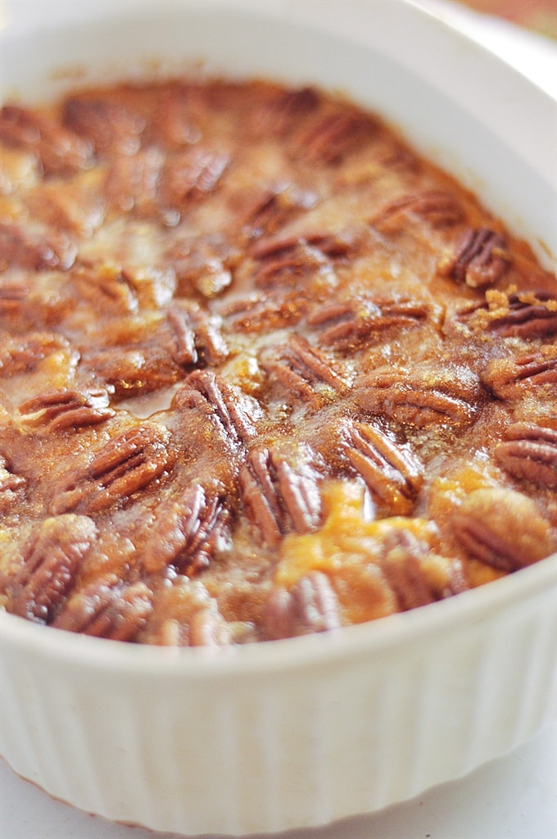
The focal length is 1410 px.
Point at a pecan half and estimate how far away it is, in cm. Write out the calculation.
Location: (364, 320)
Edges: (310, 325), (429, 310)
Size in the image = sqrt((429 - 310)^2 + (325 - 310)^2) = 120 px
True size: about 3.1 cm
Depth = focal length * true size / size in the image = 1410 * 3.1 / 120 = 36.4 cm
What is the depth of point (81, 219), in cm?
41.0
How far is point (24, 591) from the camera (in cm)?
30.6
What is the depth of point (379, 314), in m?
0.36
